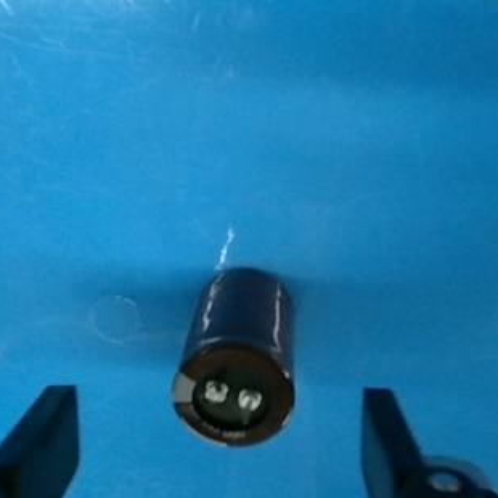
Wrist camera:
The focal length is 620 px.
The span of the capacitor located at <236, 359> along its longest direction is 50 mm.
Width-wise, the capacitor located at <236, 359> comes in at 28 mm.
